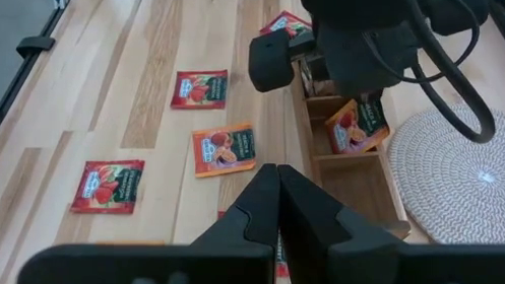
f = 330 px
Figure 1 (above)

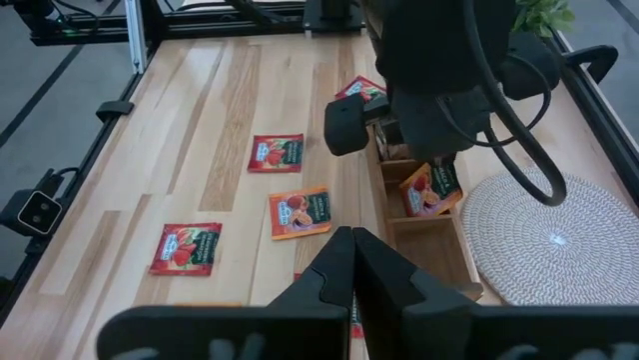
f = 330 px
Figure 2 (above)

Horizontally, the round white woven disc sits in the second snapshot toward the right.
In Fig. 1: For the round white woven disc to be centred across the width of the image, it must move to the left.
